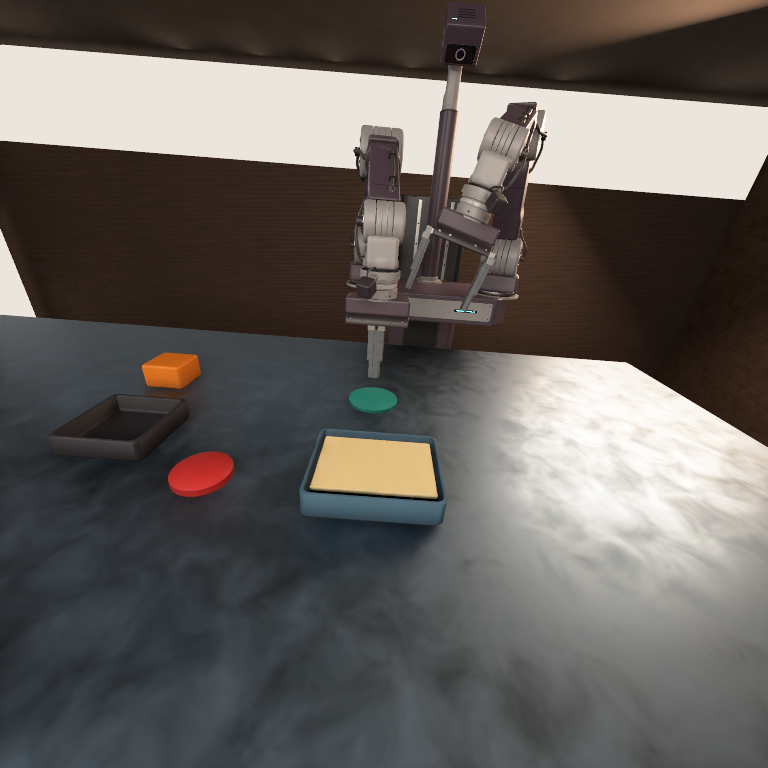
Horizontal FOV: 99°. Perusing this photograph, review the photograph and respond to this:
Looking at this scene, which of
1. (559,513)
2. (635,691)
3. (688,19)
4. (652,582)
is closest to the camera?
(635,691)

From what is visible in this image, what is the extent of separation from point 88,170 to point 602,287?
3.53m

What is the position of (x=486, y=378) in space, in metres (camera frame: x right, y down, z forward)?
(0.259, -0.014, 0.826)

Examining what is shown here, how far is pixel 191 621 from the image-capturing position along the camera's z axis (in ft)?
0.97

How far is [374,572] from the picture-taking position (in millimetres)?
349

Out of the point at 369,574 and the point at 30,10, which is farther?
the point at 30,10

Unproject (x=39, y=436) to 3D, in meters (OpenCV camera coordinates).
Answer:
(-0.534, 0.081, 0.508)

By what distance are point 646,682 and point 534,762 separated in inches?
4.99

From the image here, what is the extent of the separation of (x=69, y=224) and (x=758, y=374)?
4.45 meters

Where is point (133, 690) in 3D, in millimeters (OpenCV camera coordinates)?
(-192, 235, 251)

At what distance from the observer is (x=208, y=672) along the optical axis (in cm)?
26.4

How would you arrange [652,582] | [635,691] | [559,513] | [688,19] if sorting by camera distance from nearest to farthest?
[635,691] < [652,582] < [559,513] < [688,19]

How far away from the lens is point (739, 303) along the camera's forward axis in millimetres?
2018

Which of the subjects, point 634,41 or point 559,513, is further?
point 634,41

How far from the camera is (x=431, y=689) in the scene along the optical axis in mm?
265

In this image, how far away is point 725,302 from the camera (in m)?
2.10

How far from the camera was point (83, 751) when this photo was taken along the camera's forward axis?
22.2cm

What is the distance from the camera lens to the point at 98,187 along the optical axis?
214.3 cm

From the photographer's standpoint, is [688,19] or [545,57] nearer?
[688,19]

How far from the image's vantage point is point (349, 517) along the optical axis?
0.40 metres

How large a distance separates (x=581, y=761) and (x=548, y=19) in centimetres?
213.9

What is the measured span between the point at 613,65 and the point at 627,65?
2.53 inches

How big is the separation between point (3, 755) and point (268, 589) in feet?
0.59
